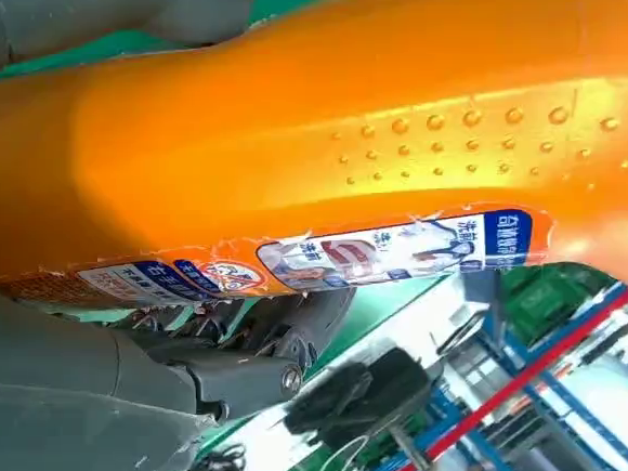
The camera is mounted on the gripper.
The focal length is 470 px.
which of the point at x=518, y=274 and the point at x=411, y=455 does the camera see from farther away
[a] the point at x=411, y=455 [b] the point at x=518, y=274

[b]

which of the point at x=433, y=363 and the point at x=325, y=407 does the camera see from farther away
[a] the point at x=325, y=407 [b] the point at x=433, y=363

[b]

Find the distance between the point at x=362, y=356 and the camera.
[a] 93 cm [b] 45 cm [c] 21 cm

[a]

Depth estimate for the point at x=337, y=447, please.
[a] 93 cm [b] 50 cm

[a]

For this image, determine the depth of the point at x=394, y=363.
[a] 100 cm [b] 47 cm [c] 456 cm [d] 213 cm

[a]

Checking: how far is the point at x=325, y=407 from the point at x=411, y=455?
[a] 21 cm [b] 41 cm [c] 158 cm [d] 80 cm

[c]

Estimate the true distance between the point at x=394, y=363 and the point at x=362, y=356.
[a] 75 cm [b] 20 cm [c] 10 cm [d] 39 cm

[c]

